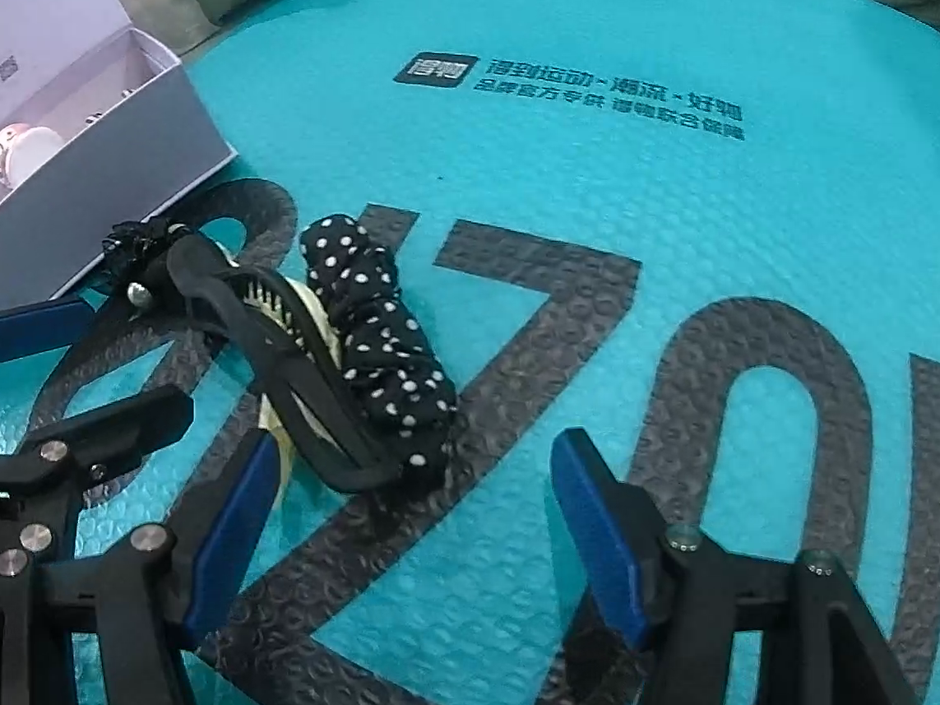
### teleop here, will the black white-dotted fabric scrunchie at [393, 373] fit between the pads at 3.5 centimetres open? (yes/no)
yes

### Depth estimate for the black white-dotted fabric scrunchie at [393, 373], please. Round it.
I'd say 5 inches.

